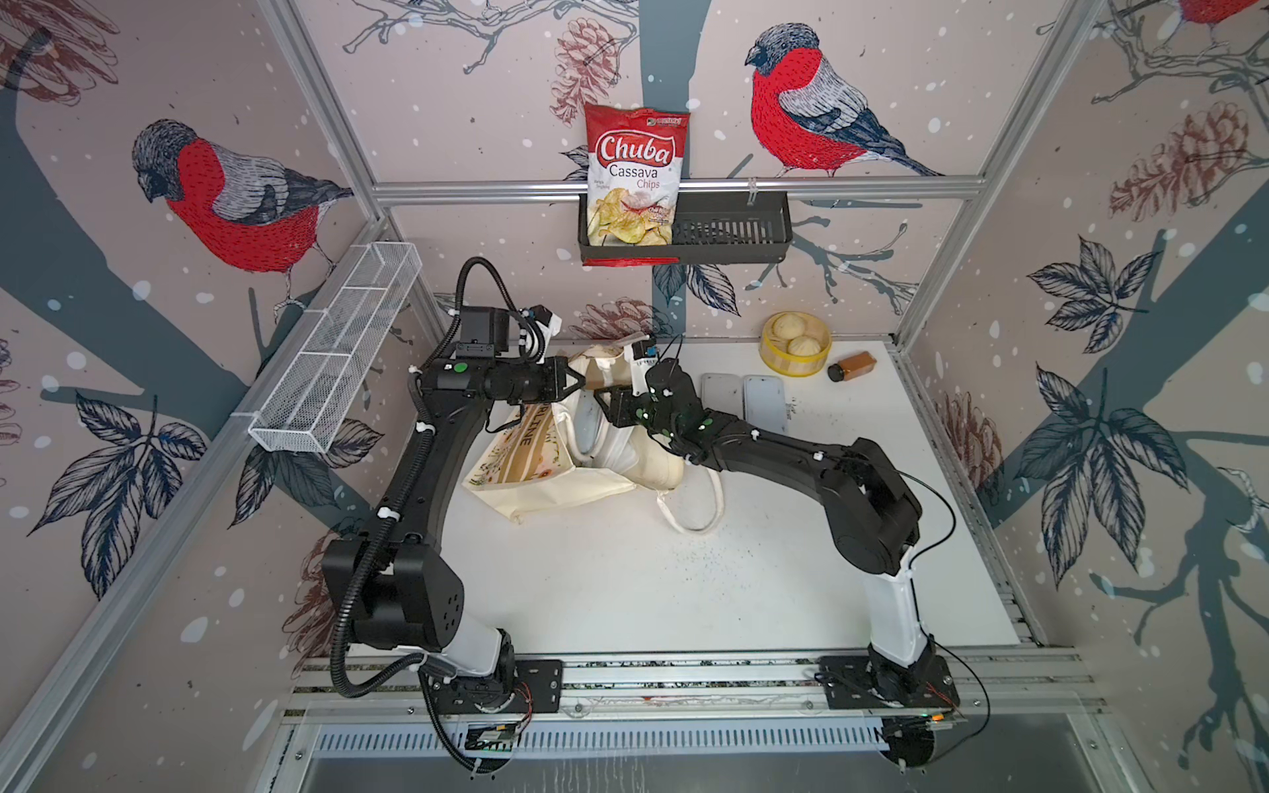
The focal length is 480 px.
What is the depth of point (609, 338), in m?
1.26
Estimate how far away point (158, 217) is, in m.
0.57
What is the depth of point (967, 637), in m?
0.80
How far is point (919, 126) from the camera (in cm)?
88.9
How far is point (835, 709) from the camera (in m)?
0.73
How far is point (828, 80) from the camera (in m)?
0.84
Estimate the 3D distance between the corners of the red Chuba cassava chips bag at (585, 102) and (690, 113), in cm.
18.4
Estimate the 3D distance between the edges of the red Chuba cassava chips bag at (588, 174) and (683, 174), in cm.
17.1
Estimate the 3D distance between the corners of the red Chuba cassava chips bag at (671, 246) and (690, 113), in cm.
22.9
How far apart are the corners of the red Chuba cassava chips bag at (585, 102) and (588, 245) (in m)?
0.24
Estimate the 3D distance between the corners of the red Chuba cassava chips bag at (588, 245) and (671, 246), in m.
0.16
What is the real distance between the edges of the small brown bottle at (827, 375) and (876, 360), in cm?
12.7
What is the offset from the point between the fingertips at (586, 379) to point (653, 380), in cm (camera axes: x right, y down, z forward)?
11.1, 0.1, -8.1
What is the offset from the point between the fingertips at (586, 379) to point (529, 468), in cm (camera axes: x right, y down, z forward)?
-9.7, 14.8, 0.5
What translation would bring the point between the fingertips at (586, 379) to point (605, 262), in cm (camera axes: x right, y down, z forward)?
1.7, -23.0, 14.7
